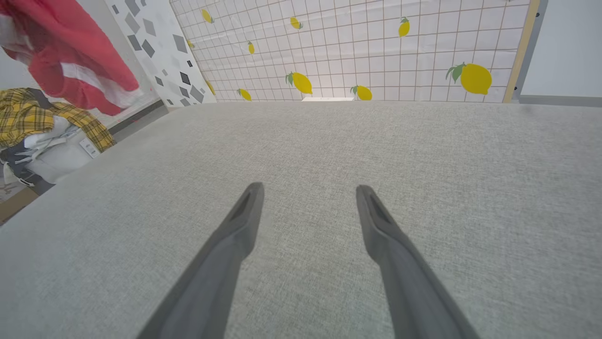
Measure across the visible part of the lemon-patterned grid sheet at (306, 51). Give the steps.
True span ≈ 124.5 cm
Edge pixels: (192, 51), (516, 51)
Span in pixels = 516 - 192 = 324 px
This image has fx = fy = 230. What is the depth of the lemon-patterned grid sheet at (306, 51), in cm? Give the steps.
Distance from the camera = focal length * true span / span in pixels = 230 * 124.5 / 324 = 88.4 cm
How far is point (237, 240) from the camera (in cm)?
8.1
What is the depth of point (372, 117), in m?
0.297
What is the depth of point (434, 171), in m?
0.198
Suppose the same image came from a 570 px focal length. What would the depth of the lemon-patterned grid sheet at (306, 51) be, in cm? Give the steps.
Distance from the camera = focal length * true span / span in pixels = 570 * 124.5 / 324 = 219.0 cm
